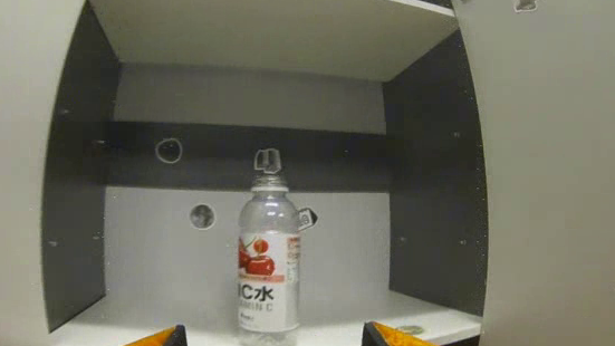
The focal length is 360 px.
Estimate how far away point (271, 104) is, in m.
0.59
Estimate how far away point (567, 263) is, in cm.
24.4
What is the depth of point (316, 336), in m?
0.37
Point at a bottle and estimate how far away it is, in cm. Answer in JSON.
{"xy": [271, 226], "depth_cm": 32.5}
